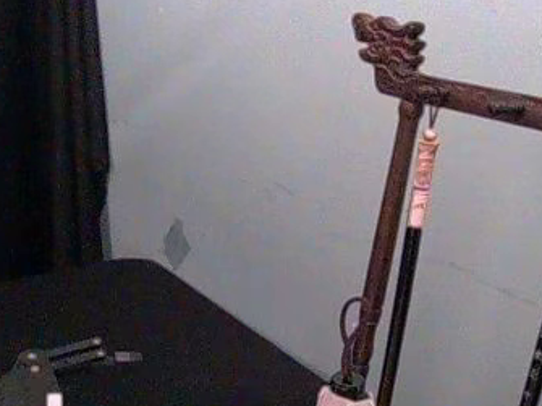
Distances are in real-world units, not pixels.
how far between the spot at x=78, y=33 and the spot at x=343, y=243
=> 20.9 in
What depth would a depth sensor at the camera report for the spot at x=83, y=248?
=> 39.9 in
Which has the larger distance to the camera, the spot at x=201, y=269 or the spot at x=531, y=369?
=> The spot at x=201, y=269
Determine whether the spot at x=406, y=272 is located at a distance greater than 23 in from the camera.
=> No
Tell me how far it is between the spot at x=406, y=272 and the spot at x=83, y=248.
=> 30.5 in
